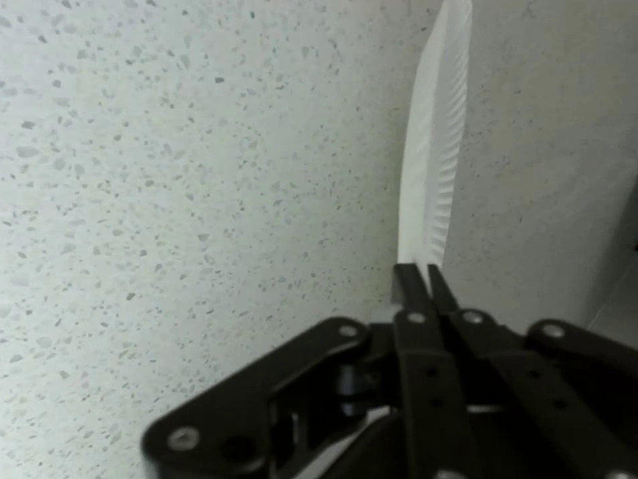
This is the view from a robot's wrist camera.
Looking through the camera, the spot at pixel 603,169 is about 536mm away.
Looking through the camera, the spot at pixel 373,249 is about 305mm away.
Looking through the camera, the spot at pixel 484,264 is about 413mm away.
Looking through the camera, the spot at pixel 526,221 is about 442mm away.
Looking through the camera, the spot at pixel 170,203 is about 205mm away.
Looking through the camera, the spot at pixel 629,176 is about 606mm away.
